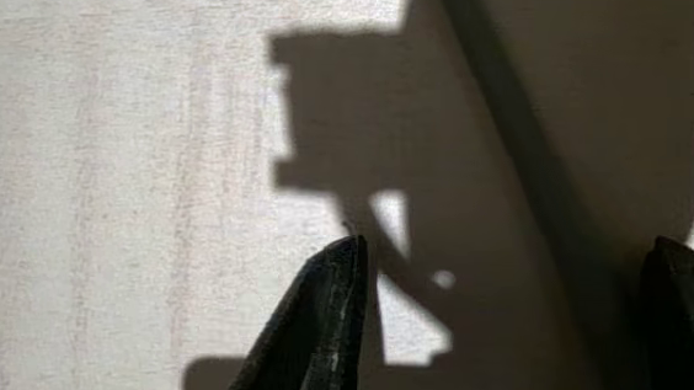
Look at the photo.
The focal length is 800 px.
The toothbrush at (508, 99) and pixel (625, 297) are 1.4 inches apart.
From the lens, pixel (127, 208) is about 5.4 inches away.
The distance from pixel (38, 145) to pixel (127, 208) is 0.7 inches.
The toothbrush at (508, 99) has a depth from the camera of 4.8 inches.
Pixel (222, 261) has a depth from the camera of 5.3 inches.
